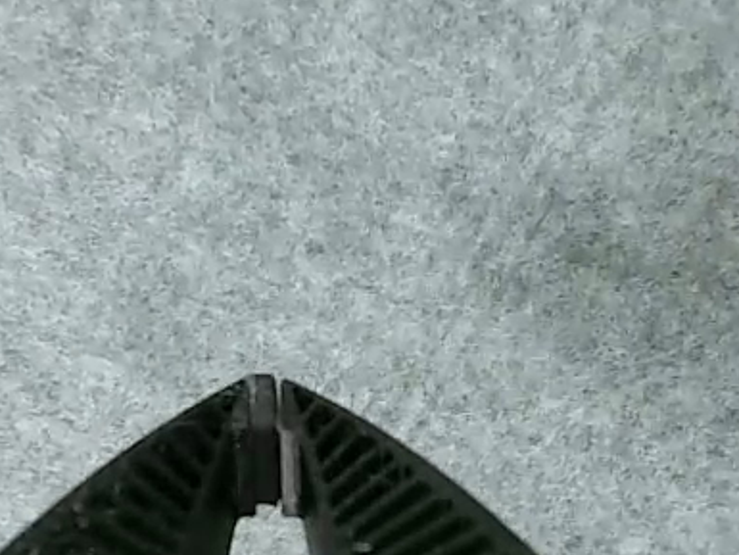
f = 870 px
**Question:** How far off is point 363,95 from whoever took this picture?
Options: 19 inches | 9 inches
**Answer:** 9 inches

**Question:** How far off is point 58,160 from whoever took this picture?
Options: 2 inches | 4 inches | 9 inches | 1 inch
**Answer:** 9 inches

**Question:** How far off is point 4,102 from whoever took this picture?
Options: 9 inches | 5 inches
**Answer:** 9 inches

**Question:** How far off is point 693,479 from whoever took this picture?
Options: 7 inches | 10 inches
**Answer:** 10 inches

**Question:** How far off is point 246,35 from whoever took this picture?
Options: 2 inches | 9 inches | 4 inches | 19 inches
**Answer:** 9 inches

